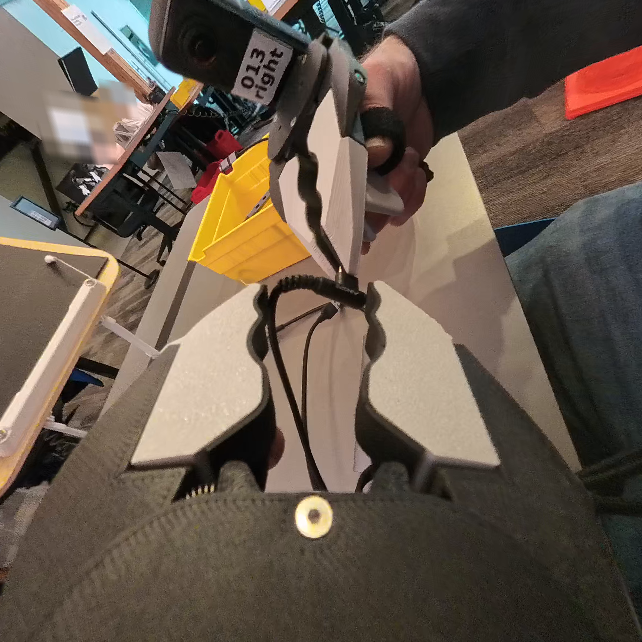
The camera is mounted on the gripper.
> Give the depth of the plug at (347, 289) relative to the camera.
Approximately 0.130 m
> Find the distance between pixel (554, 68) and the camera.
Approximately 0.212 m
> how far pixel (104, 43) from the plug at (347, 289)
Approximately 5.156 m
